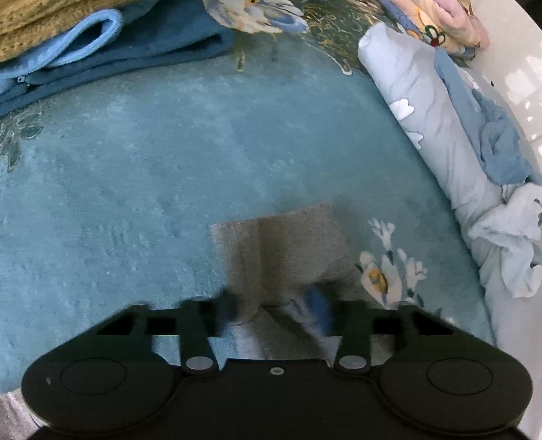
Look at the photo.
Question: Report the point-to-point distance between the teal carpet at pixel column 134, row 182 and pixel column 148, row 56. Give it in inches. Number only.
Answer: 4.9

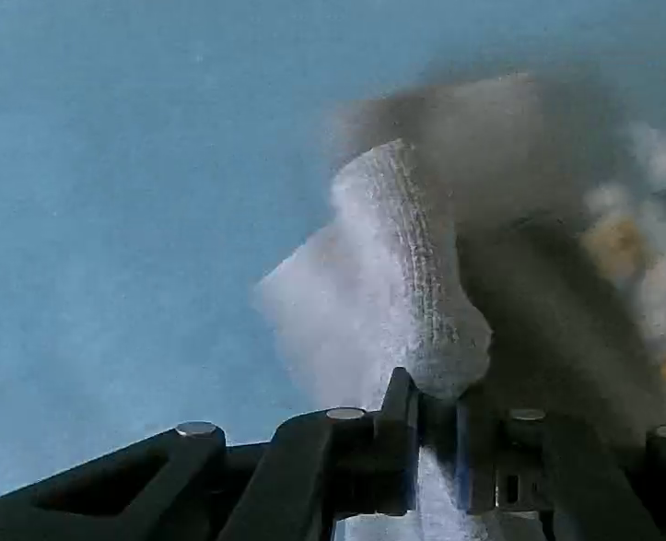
Question: Report the point-to-point distance between pixel column 260, row 5 and the grey leg at pixel column 551, row 288. Give it in inches. Number only.
Answer: 6.5

